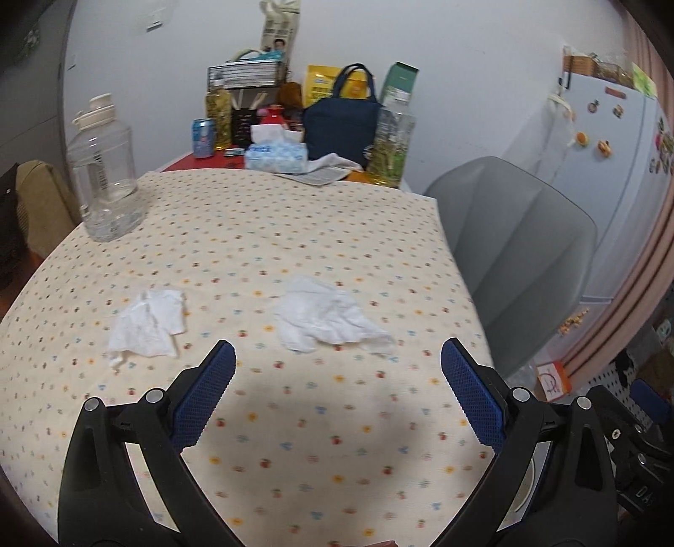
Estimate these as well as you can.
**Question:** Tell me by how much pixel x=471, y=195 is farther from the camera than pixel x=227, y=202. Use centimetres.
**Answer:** 16.3

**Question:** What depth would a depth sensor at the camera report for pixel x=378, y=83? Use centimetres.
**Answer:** 75.8

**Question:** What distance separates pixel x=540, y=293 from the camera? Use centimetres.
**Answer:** 41.0

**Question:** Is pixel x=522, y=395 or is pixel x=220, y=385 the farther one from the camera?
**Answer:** pixel x=220, y=385

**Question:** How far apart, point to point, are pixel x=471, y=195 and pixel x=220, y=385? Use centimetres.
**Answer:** 67.2

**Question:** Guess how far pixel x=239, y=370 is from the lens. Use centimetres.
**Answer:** 19.7

